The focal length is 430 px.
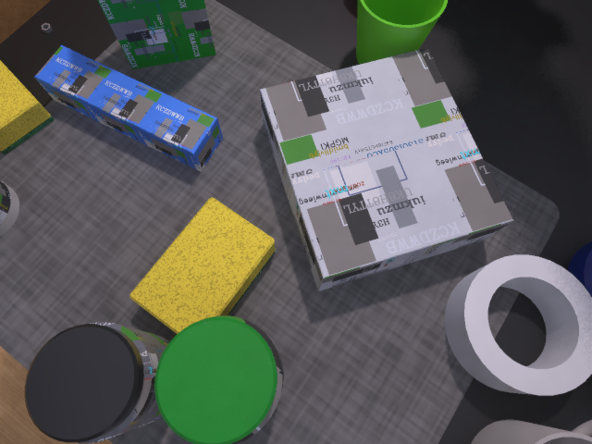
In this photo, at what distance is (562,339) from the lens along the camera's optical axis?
380 mm

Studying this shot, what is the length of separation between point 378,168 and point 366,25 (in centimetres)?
15.1

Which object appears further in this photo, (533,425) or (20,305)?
(20,305)

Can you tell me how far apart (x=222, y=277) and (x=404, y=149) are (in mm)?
201

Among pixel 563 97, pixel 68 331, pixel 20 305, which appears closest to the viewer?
pixel 68 331

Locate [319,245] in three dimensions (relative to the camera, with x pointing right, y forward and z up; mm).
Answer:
(20, 366, -20)

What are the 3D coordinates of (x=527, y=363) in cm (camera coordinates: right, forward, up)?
(21.3, 39.9, -13.0)

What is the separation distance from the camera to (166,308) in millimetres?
370

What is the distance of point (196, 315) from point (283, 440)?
131 mm

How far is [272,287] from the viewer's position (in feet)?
1.366

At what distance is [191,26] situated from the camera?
45.4 cm

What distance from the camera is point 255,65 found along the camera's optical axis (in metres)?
0.499

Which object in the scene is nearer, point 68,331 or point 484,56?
point 68,331

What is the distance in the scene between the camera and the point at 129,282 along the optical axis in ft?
1.362

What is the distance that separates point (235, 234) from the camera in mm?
393

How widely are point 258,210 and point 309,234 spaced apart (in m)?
0.090

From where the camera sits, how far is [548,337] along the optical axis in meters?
0.402
